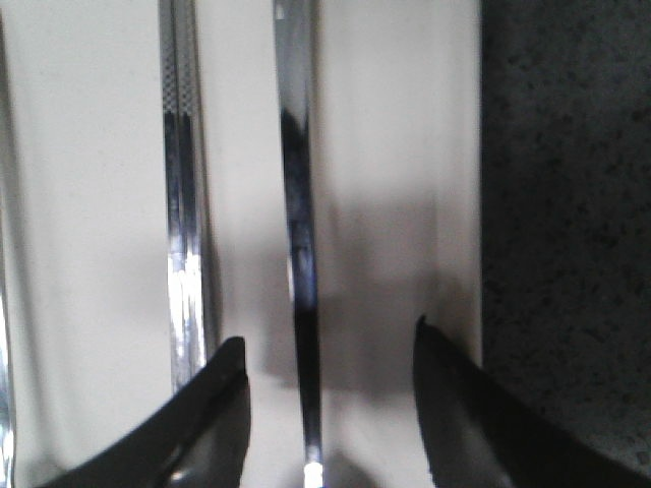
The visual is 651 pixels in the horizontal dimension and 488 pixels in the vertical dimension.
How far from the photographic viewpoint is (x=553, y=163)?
0.11 metres

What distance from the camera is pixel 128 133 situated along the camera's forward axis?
13.2 cm

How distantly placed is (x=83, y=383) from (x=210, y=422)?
8.9 cm

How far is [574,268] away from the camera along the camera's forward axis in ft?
0.38

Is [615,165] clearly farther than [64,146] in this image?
No

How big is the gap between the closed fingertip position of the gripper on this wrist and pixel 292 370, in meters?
0.02

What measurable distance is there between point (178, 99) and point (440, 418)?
0.09m

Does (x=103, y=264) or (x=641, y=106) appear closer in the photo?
(x=641, y=106)

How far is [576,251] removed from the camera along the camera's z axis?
0.12 m

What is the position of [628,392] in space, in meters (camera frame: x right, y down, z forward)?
(0.072, 0.038, 0.119)

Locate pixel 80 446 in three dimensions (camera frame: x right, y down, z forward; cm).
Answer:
(-7.4, 6.6, 15.6)

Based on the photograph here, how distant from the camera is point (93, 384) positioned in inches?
5.91

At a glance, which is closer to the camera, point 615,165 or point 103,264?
point 615,165

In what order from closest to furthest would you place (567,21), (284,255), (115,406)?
(567,21) < (284,255) < (115,406)

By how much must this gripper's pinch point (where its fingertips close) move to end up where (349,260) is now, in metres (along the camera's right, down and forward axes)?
(0.004, -0.025, 0.009)

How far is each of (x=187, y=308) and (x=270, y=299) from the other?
0.95 inches

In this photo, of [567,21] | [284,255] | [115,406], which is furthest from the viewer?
[115,406]

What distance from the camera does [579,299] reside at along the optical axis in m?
0.12

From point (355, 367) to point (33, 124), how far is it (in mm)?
108

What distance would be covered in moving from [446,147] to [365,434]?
0.08 meters

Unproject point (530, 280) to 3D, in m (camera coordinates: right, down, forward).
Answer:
(0.049, 0.011, 0.119)

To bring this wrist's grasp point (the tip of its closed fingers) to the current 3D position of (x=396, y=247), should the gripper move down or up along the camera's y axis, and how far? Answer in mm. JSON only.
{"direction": "up", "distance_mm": 28}

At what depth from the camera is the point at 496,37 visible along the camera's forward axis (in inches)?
4.34

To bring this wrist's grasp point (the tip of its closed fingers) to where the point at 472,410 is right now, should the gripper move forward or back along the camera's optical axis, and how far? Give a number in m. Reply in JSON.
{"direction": "back", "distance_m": 0.037}

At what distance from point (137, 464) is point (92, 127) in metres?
0.10

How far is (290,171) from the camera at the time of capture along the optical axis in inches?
4.87

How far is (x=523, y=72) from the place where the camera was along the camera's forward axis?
0.363 ft
